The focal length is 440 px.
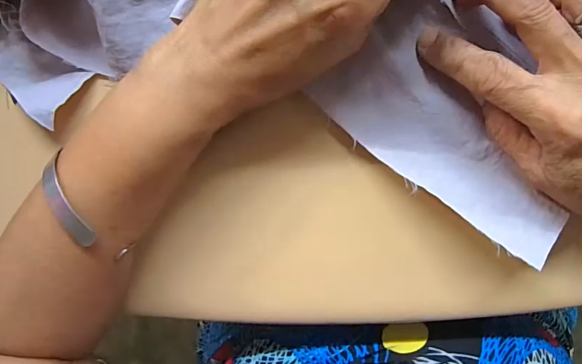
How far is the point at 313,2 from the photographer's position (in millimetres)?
138

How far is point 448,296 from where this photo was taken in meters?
0.203

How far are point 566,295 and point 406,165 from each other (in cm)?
11.5

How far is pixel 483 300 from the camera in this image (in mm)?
200

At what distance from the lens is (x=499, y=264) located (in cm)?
19.5

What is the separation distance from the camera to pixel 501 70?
14.8 centimetres

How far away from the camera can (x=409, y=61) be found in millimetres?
184

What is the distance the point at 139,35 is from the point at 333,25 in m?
0.106

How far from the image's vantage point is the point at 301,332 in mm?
261

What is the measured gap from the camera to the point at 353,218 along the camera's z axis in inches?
7.95

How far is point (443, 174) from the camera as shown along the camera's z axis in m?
0.184

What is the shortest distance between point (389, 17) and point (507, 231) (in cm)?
10.8

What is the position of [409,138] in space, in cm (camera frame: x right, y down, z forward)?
(5.3, -1.9, 19.0)

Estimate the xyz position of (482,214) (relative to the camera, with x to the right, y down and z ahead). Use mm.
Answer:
(80, 14, 172)

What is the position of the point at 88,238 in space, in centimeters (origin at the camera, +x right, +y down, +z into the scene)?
(-8.7, 2.4, 17.1)
